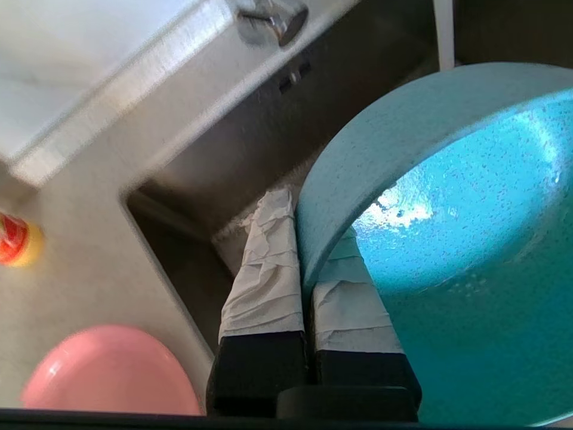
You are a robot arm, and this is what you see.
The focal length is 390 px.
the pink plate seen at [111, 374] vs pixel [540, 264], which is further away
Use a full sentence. Seen from the camera, of the pink plate seen at [111, 374] and pixel [540, 264] the further one is the pink plate seen at [111, 374].
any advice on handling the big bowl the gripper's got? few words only Keep a firm grip on the rim
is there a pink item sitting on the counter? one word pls Yes
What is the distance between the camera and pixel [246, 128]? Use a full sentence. Pixel [246, 128] lies at roughly 48.4 cm from the camera.
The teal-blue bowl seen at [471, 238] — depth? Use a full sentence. The teal-blue bowl seen at [471, 238] lies at roughly 17.8 cm from the camera.
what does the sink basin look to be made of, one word Metal
